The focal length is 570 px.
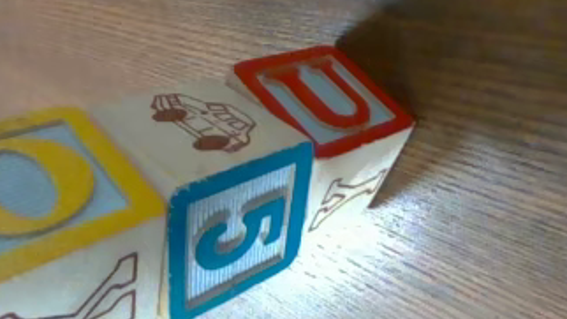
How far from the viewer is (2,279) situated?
71 millimetres

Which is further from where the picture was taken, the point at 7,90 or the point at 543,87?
the point at 7,90

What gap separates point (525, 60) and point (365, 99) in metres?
0.034

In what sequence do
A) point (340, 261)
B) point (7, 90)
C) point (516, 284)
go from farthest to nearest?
1. point (7, 90)
2. point (340, 261)
3. point (516, 284)

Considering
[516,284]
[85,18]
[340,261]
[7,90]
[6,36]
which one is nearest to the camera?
[516,284]

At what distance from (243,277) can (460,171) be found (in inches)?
1.94

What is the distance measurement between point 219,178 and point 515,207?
0.059 m

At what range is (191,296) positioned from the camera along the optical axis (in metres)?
0.099

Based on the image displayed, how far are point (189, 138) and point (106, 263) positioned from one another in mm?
26

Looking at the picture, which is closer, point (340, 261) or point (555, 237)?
point (555, 237)

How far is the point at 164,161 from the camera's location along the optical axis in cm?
9.1

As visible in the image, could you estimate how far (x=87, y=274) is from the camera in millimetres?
80

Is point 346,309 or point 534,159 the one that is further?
point 346,309

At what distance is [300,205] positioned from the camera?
10.8 cm

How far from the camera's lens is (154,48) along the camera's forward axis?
0.201m

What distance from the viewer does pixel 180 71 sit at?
191mm

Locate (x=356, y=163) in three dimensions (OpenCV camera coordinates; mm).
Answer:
(15, 1, 114)

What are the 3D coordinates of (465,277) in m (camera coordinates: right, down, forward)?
(0.040, 0.026, 0.124)

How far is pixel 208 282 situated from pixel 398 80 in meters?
0.059

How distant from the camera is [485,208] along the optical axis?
11.5 cm

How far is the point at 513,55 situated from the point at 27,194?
0.273 ft

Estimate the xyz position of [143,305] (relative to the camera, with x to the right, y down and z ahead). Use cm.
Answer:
(-2.2, 2.3, 9.2)

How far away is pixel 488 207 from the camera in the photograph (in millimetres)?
114
